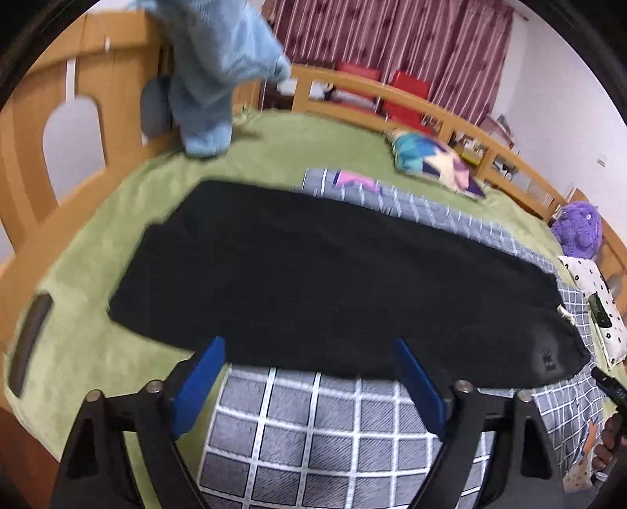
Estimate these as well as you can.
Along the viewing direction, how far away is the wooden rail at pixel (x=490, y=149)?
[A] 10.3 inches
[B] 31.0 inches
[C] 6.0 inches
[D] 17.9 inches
[B]
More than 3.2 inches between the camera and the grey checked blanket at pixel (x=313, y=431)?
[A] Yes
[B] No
[A]
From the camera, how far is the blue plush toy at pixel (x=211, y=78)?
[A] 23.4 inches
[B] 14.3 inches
[B]
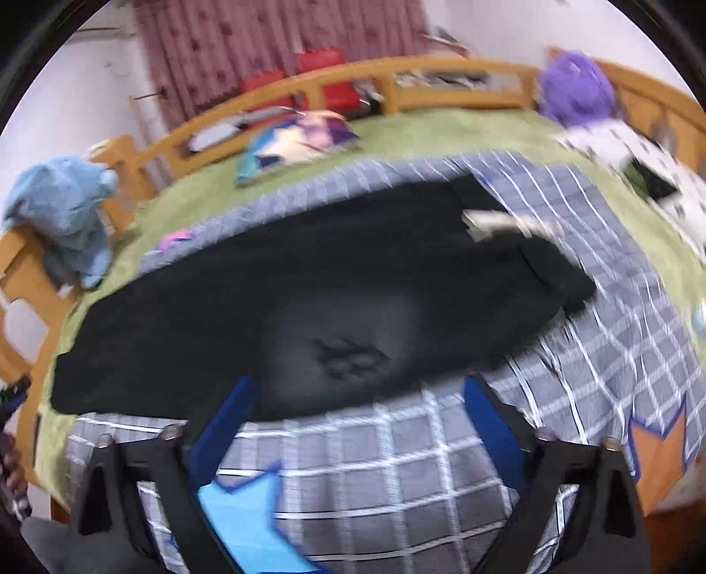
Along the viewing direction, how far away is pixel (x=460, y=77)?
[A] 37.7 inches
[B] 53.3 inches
[B]
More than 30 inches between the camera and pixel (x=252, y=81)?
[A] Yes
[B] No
[A]
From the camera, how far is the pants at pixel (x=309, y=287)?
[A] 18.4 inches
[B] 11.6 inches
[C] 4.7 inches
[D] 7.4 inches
[B]
